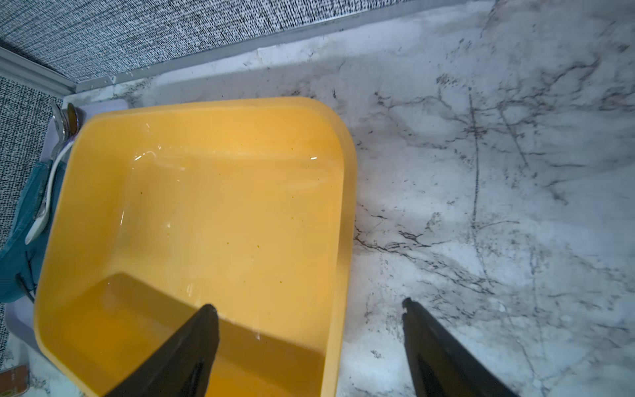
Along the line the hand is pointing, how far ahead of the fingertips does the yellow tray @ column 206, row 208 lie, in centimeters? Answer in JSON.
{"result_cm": 15.6}
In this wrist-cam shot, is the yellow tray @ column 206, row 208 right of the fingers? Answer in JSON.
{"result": false}
